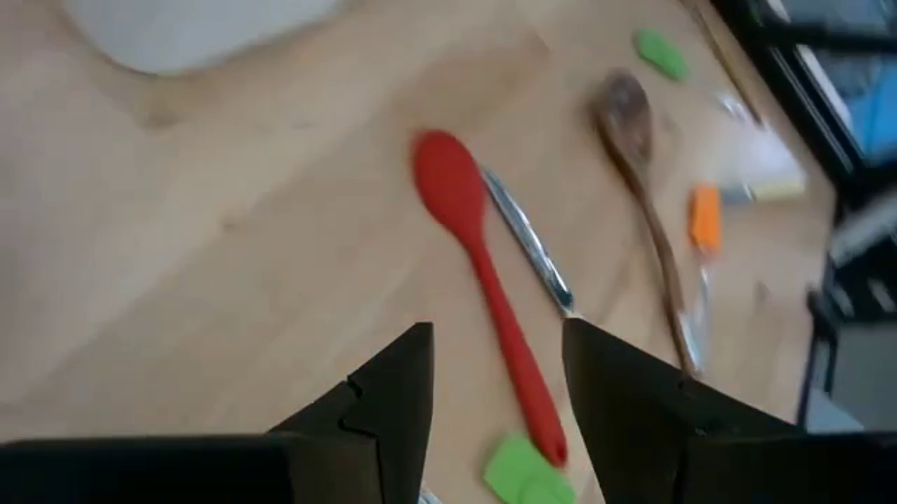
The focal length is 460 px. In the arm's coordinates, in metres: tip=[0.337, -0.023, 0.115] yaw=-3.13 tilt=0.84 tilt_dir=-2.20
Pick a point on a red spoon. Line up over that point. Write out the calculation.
Red spoon: pixel (446, 172)
Going straight down, the gripper lands at: (339, 361)
Offset right in the image ≈ 0.052 m
Offset up in the image ≈ 0.103 m
Image right, in the arm's axes = (cos(yaw), sin(yaw)) = (cos(-3.13), sin(-3.13)) = (-1.000, -0.012)
Image up, in the arm's axes = (-sin(yaw), cos(yaw)) = (0.012, -1.000)
Move = offset right * image right + offset up * image up = 0.052 * (-1.000, -0.012) + 0.103 * (0.012, -1.000) = (-0.051, -0.104) m
Goal = tip + move = (0.337, -0.023) + (-0.051, -0.104) = (0.286, -0.127) m
Length of the move = sqrt((-0.051)^2 + (-0.104)^2) = 0.116 m
Lined up to begin with (within 0.02 m)? 0.116 >= 0.02, so no
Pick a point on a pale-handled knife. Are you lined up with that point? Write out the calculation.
Pale-handled knife: pixel (515, 217)
Going straight down, the gripper lands at: (339, 361)
Offset right in the image ≈ 0.101 m
Offset up in the image ≈ 0.088 m
Image right, in the arm's axes = (cos(yaw), sin(yaw)) = (cos(-3.13), sin(-3.13)) = (-1.000, -0.012)
Image up, in the arm's axes = (-sin(yaw), cos(yaw)) = (0.012, -1.000)
Move = offset right * image right + offset up * image up = 0.101 * (-1.000, -0.012) + 0.088 * (0.012, -1.000) = (-0.100, -0.089) m
Goal = tip + move = (0.337, -0.023) + (-0.100, -0.089) = (0.237, -0.112) m
Length of the move = sqrt((-0.100)^2 + (-0.089)^2) = 0.134 m
Lined up (within 0.02 m)? 0.134 >= 0.02, so no
